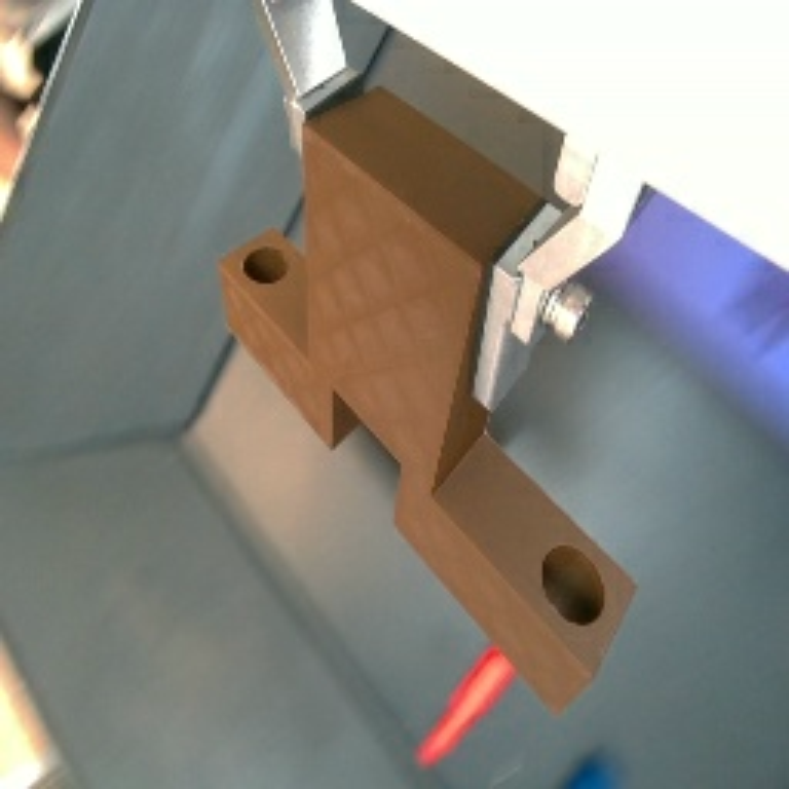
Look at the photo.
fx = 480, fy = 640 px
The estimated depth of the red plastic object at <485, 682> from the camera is 0.395 m.
